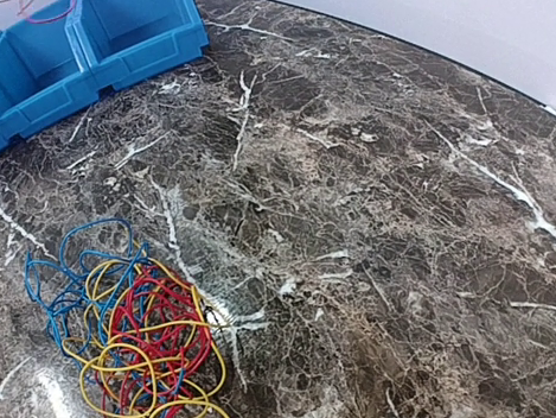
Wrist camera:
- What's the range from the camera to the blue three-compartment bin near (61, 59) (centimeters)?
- 61 centimeters.
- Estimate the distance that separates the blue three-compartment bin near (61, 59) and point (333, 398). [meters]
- 0.68 meters.
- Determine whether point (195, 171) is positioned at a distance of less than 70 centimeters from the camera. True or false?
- True.
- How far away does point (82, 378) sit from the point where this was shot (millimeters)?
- 257 millimeters.
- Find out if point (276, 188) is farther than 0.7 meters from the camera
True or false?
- False.
